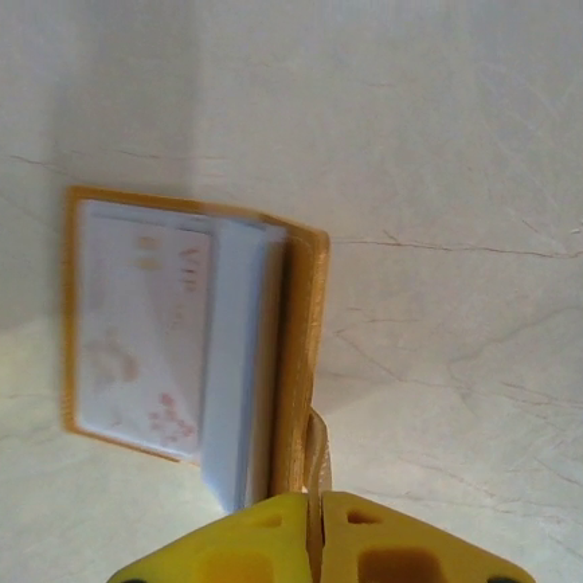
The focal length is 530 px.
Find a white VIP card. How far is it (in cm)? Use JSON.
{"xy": [144, 267], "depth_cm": 19.9}
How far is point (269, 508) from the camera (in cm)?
8.3
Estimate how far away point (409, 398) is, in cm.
20.2
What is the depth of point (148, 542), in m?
0.24
